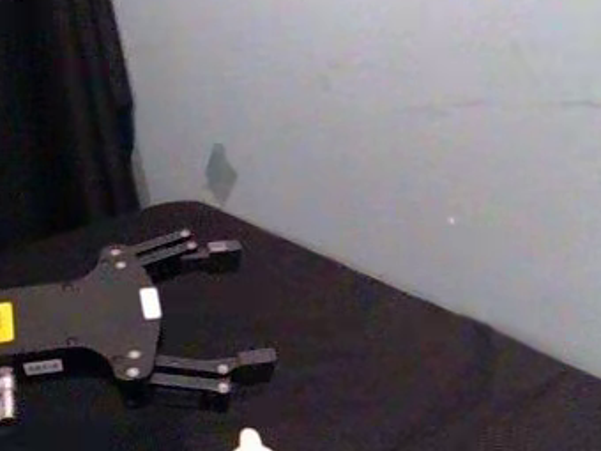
depth from camera for the spot at (582,432)
In m, please. Round it. Return JSON. Answer: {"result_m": 0.43}
depth from camera for the spot at (557,75)
In m, please. Round it. Return JSON. Answer: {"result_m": 0.45}
depth from camera for the spot at (377,89)
In m, please. Round it. Return JSON. Answer: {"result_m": 0.58}
depth from camera for the spot at (83,6)
In m, please. Round it. Return JSON. Answer: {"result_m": 0.87}
depth from camera for the spot at (580,32)
In m, please. Round it. Return JSON. Answer: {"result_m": 0.43}
depth from camera for the spot at (131,264)
In m, please. Round it. Return JSON. Answer: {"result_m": 0.35}
